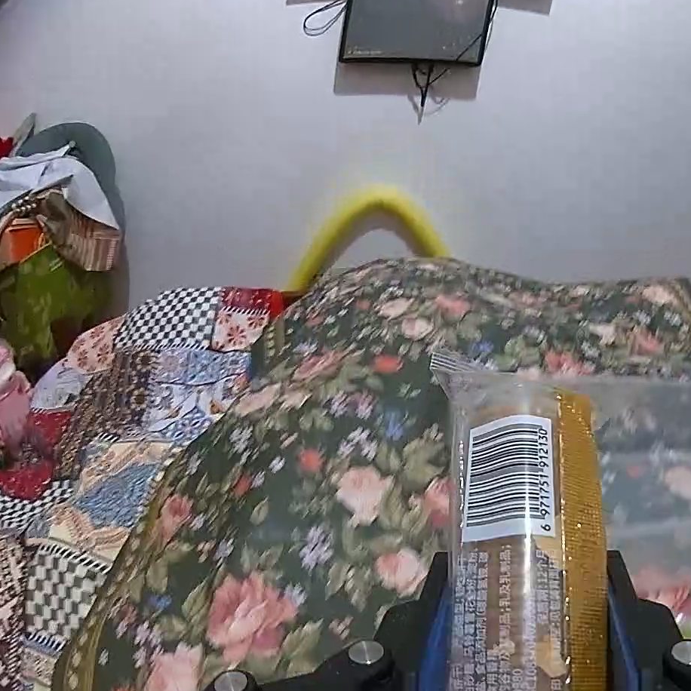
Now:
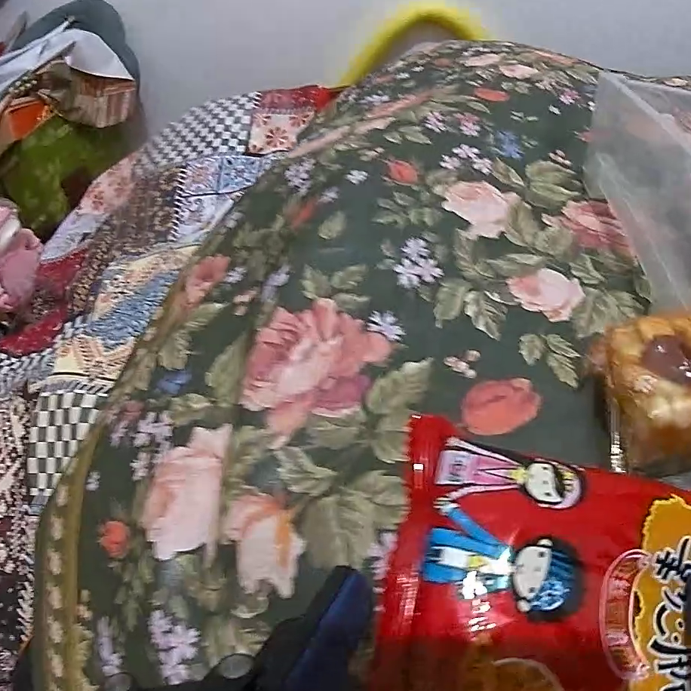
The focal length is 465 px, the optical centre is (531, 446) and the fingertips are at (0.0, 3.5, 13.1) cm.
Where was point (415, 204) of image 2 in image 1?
[317, 494]
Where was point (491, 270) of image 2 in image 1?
[366, 551]
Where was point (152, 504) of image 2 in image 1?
[151, 686]
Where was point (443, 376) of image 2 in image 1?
[327, 635]
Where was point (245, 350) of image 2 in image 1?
[207, 597]
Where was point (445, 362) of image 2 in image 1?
[330, 625]
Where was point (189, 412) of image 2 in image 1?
[173, 630]
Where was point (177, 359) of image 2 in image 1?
[160, 583]
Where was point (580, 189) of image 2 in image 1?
[444, 465]
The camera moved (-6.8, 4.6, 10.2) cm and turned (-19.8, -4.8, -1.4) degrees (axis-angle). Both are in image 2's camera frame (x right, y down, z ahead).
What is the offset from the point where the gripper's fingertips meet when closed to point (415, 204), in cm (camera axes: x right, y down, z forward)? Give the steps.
Match in image 1: (317, 494)
Lens distortion: too large to triangulate
Estimated depth ~ 20.8 cm
Right of the camera ~ -5.9 cm
Down from the camera ~ -12.3 cm
Offset = (right, down, depth) - fingertips = (-5.9, -12.3, 20.8) - (0.0, 3.5, 13.1) = (-5.9, -15.8, 7.7) cm
Between the fingers? no
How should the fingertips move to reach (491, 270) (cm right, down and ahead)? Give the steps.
Match in image 1: (366, 551)
Lens distortion: too large to triangulate
Estimated depth ~ 20.4 cm
Right of the camera ~ -1.9 cm
Down from the camera ~ -8.2 cm
Offset = (right, down, depth) - fingertips = (-1.9, -8.2, 20.4) - (0.0, 3.5, 13.1) = (-1.9, -11.7, 7.3) cm
Between the fingers? no
